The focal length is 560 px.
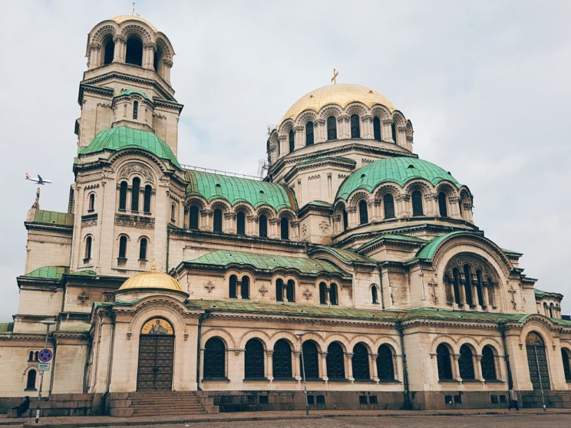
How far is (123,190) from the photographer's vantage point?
4463 centimetres

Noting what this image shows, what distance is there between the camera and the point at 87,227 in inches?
1718

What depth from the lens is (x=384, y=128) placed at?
199 ft

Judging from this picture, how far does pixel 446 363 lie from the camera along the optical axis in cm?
4046

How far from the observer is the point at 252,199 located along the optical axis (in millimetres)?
52754

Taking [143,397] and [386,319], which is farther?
[386,319]

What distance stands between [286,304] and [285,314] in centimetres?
366

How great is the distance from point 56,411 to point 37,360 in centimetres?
1274

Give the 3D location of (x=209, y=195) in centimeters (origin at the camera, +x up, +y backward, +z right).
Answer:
(163, -5078, -684)

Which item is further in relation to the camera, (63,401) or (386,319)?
(386,319)

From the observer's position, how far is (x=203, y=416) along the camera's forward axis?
29.1m

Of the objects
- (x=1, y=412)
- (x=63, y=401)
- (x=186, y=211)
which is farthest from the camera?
(x=186, y=211)

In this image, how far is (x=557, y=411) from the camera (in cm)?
3654

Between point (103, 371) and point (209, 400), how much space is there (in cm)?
649

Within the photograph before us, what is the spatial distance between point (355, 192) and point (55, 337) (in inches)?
1091

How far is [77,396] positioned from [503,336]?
30.4 m

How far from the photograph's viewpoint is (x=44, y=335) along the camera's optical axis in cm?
4146

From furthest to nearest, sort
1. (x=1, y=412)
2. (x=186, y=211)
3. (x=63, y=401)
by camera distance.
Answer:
1. (x=186, y=211)
2. (x=1, y=412)
3. (x=63, y=401)

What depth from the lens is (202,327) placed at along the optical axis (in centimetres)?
3495

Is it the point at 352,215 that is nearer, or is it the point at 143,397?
the point at 143,397

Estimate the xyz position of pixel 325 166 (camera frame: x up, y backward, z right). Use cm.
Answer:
(472, -5623, 403)

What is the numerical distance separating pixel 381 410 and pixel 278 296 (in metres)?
10.8

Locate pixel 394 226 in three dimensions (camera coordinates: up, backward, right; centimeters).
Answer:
(-110, -4897, 944)
